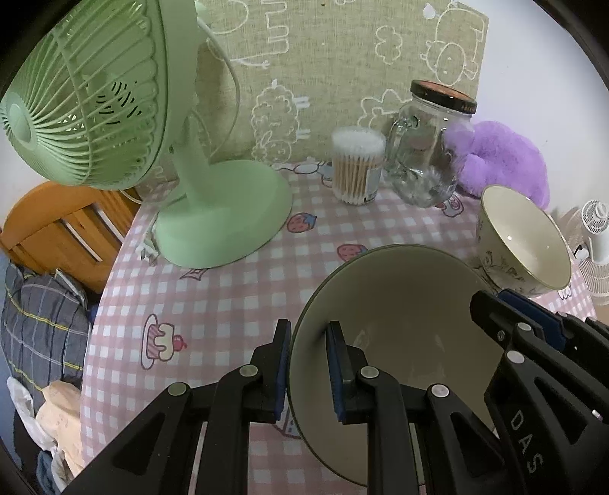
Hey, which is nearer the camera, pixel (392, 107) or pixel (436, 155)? pixel (436, 155)
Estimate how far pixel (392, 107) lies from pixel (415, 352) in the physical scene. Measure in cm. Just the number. 29.2
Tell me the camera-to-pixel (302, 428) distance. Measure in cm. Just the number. 8.1
